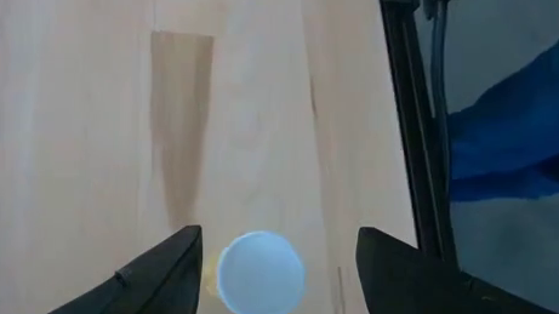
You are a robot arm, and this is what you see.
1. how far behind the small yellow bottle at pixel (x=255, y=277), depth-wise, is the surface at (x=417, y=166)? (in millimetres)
Approx. 107 mm
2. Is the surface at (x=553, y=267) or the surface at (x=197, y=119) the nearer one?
The surface at (x=197, y=119)
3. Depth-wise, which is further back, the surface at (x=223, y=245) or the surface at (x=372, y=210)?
The surface at (x=372, y=210)
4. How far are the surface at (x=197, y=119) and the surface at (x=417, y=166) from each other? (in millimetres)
Approx. 120 mm
